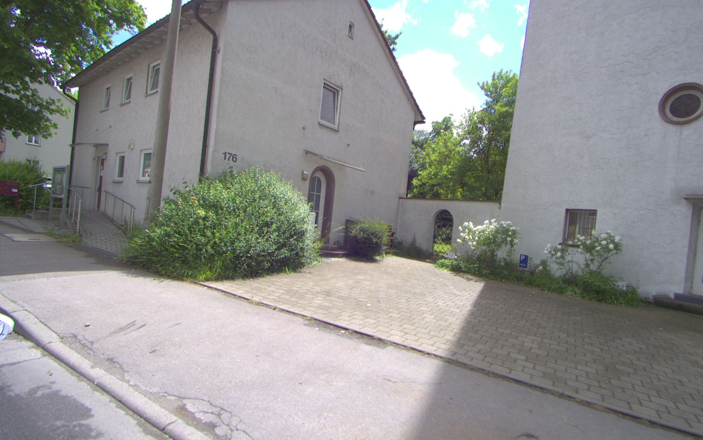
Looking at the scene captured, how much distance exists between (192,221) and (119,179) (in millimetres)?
8455

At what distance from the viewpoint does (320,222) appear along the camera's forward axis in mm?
12378

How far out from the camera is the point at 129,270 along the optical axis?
6749 millimetres

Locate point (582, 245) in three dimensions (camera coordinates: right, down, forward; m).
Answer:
(6.01, 0.38, 9.47)

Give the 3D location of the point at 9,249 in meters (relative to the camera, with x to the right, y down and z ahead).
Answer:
(-7.24, 0.40, 7.61)

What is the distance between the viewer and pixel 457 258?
11.2 m

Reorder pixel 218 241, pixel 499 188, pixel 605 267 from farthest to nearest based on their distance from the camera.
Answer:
pixel 499 188 > pixel 605 267 > pixel 218 241

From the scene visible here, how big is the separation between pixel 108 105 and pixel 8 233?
22.4 ft

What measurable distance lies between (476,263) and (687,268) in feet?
16.0

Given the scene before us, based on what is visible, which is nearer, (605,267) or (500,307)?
(500,307)

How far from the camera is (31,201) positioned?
1439cm

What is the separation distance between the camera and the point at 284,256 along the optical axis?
794 centimetres

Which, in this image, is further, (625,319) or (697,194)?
(697,194)

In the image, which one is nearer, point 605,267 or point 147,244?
point 147,244

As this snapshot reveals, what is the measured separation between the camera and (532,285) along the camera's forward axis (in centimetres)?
990

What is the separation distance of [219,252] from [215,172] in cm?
306

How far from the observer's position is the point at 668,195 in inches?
355

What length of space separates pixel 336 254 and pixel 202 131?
16.3 feet

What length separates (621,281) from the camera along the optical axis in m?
9.66

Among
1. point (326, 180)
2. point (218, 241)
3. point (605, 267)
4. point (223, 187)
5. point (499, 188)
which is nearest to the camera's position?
point (218, 241)

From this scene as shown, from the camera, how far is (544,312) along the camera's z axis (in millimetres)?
6886

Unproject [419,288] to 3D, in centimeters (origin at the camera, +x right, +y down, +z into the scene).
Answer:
(145, 123, 790)

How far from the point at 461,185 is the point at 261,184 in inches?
466
